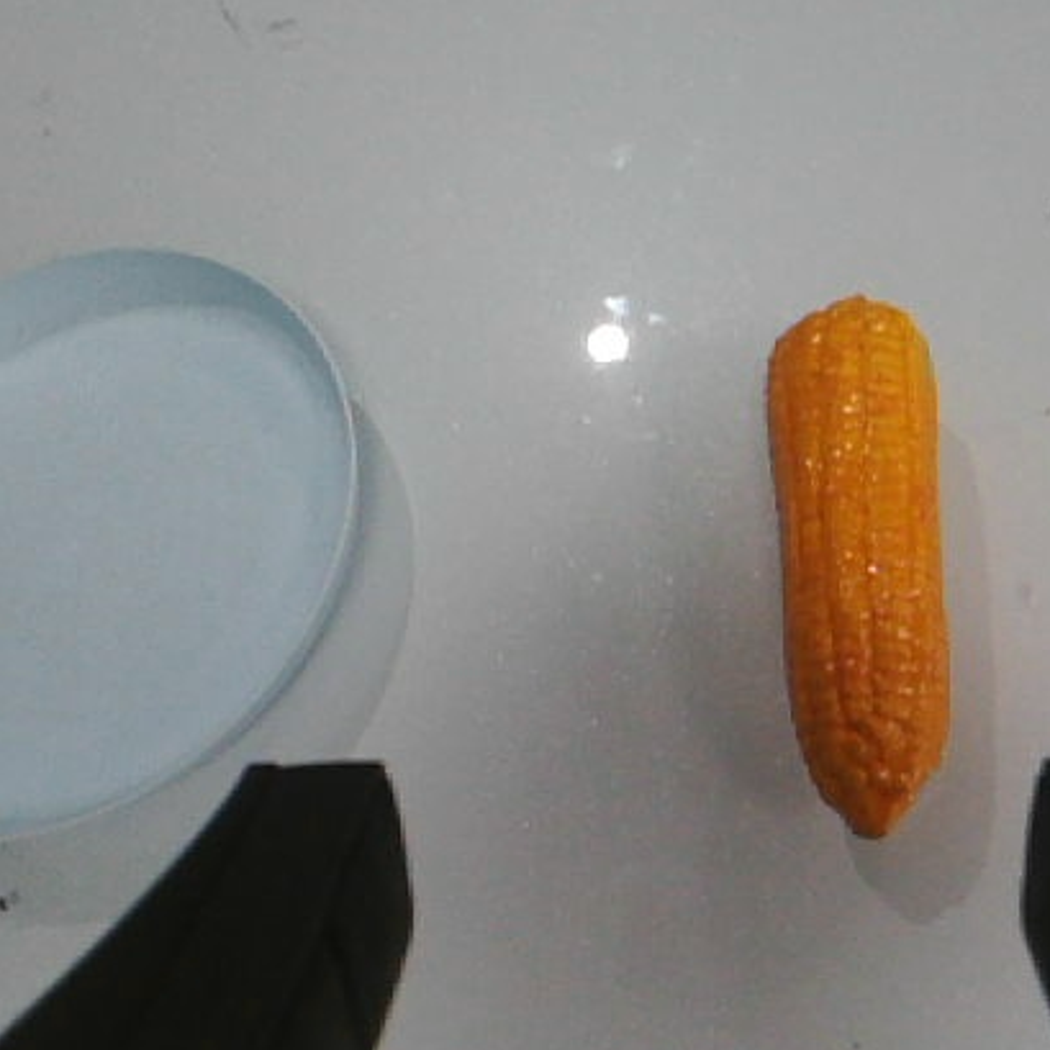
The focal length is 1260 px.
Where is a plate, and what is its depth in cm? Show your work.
Position in the image: (114, 445)
Edges: (115, 252), (115, 804)
Apparent span = 804 - 252 = 552 px
Actual span ≈ 17.5 cm
Depth = focal length * actual span / apparent span = 1260 * 17.5 / 552 = 39.9 cm
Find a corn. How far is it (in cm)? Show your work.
Position in the image: (851, 373)
Edges: (847, 301), (873, 835)
Apparent span = sqrt((873 - 847)^2 + (835 - 301)^2) = 535 px
Actual span ≈ 13.1 cm
Depth = focal length * actual span / apparent span = 1260 * 13.1 / 535 = 30.9 cm
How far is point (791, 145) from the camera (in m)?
0.398
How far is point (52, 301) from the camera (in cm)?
41.7
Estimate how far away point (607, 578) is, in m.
0.353
